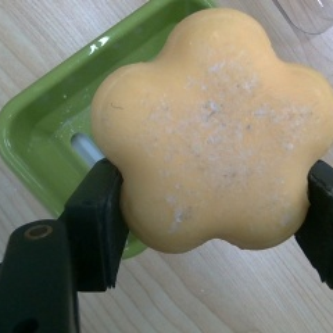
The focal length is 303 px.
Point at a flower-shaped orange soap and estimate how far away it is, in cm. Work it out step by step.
Location: (216, 128)
Opposite edges: (124, 212), (313, 70)
Apparent span = √((313 − 124)² + (212 − 70)²) = 236 px
Real span ≈ 6.0 cm
Distance = focal length × real span / apparent span = 303 × 6.0 / 236 = 7.7 cm
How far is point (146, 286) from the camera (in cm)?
17.5
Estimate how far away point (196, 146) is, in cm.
7.2
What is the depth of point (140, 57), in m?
0.162
